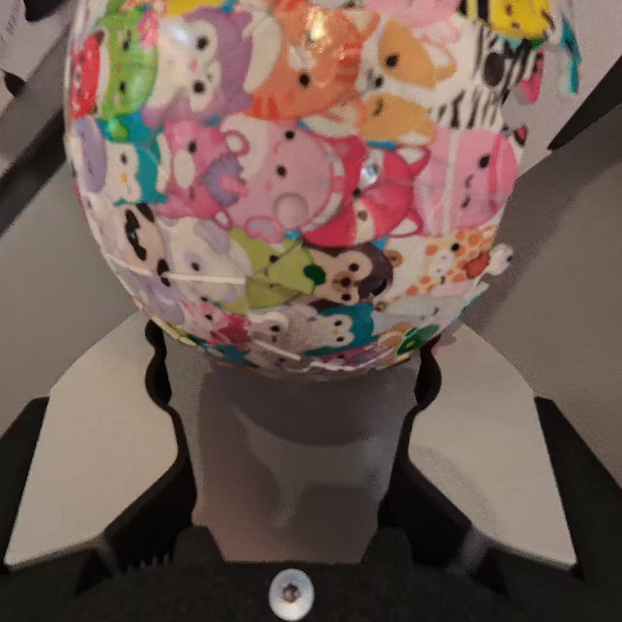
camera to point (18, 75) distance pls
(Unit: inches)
About 8.5 inches
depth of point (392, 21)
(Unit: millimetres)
About 53 millimetres
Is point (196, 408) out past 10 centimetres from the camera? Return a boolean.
True
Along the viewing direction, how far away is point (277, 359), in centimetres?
About 8.3 centimetres
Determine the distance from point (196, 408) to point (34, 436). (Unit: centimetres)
About 13.0 centimetres
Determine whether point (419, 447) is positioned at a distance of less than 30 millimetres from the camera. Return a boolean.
False
